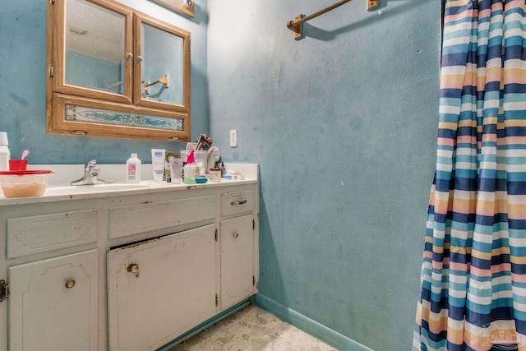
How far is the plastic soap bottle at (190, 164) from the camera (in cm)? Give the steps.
Edge pixels: (190, 150), (190, 184)
True size ≈ 18.0 cm
Apparent size = 184 − 150 = 34 px
Focal length ≈ 250 px
Depth = focal length × true size / apparent size = 250 × 18.0 / 34 = 132.4 cm
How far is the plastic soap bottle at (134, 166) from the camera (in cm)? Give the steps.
Edge pixels: (133, 153), (133, 182)
True size ≈ 16.1 cm
Apparent size = 182 − 153 = 29 px
Depth = focal length × true size / apparent size = 250 × 16.1 / 29 = 138.8 cm
